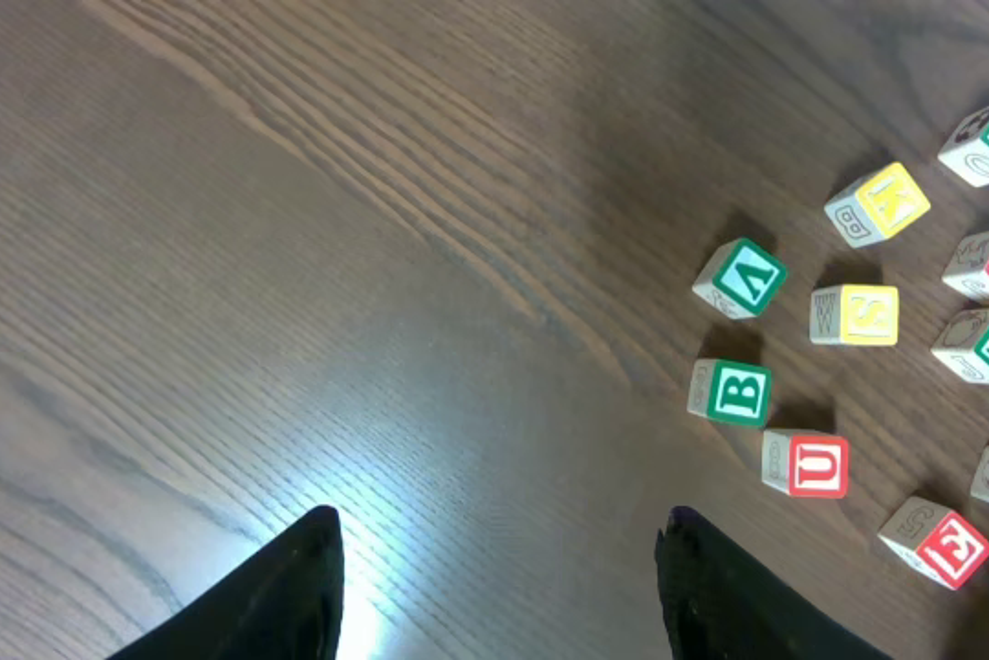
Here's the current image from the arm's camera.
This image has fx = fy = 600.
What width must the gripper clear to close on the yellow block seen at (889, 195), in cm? Approx. 2.9 centimeters
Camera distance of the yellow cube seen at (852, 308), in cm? Approx. 30.1 centimeters
